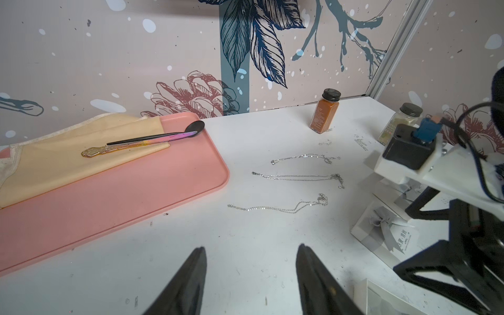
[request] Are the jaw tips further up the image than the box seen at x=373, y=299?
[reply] Yes.
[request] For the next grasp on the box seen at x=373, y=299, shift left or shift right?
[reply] Right.
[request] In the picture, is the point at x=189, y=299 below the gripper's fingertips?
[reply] Yes.
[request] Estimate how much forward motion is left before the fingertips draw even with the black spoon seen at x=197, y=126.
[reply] ~35.9 cm.
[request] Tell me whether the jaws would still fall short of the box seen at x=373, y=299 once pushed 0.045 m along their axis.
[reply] Yes.
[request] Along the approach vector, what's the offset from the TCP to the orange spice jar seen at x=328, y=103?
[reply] ~39.1 cm.
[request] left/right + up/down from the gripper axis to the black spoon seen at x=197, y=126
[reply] Left: 13.3 cm, down: 5.3 cm.
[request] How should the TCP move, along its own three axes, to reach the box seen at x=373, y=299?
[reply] Right: 15.7 cm, down: 16.9 cm, forward: 6.1 cm.
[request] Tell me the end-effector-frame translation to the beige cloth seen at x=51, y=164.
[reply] Left: 36.7 cm, down: 7.5 cm, forward: 22.0 cm.
